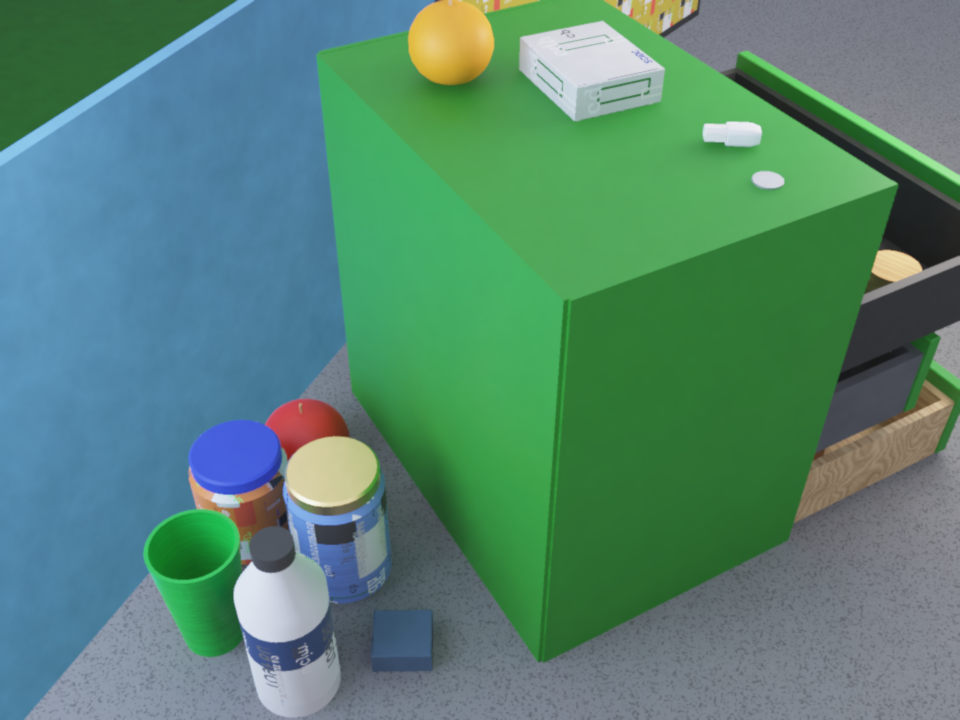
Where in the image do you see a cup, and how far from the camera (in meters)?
(195,557), 0.836 meters

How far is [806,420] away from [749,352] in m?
0.131

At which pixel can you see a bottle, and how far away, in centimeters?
(287,626), 72.6 centimeters

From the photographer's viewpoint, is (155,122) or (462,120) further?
(155,122)

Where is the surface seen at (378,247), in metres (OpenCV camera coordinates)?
(-0.082, -0.091, 0.852)

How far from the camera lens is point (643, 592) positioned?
2.794ft

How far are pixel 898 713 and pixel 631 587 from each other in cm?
22.1

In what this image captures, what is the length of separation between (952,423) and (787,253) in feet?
1.345

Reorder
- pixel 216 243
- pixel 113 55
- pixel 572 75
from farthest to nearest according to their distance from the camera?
pixel 113 55
pixel 216 243
pixel 572 75

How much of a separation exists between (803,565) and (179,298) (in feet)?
3.003

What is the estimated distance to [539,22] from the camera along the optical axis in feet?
2.882

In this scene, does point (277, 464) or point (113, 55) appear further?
point (113, 55)

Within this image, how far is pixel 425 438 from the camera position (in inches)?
35.71

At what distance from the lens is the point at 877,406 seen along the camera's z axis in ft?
2.908

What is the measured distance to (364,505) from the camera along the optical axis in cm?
81.5

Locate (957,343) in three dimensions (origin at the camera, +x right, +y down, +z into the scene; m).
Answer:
(0.514, -0.018, 1.134)

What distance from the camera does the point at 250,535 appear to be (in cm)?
87.9

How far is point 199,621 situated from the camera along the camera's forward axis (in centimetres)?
80.0

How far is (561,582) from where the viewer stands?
30.58 inches
